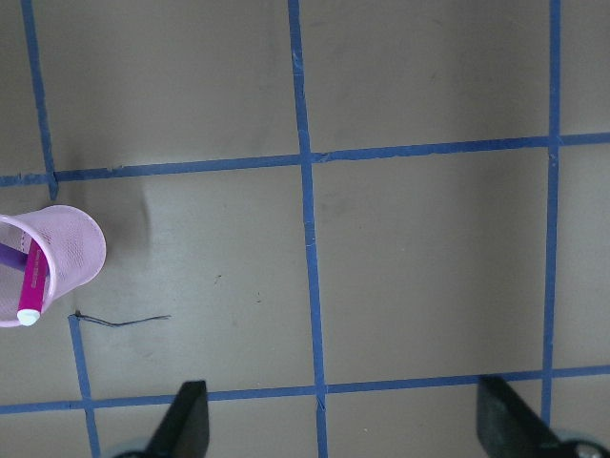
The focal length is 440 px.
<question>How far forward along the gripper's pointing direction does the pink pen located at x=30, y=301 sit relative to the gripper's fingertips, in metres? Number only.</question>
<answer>0.178</answer>
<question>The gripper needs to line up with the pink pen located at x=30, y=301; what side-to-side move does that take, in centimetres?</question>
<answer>left 22.4</answer>
